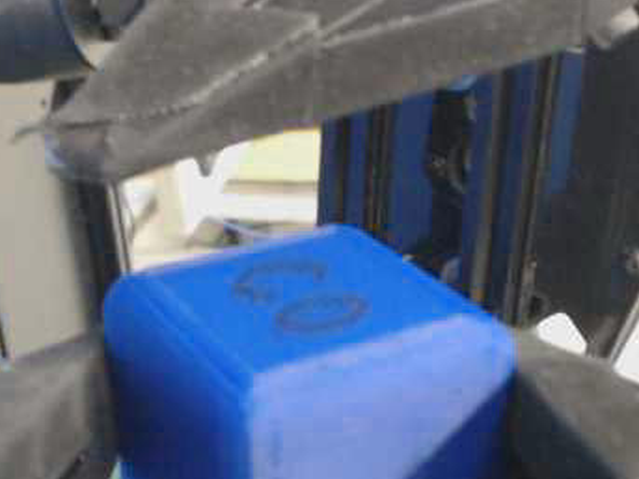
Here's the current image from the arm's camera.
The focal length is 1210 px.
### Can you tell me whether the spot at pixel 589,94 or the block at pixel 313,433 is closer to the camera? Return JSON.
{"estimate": "block at pixel 313,433"}

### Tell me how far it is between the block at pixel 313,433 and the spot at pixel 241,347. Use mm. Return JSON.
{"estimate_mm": 12}

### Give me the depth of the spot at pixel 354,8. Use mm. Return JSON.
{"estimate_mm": 155}

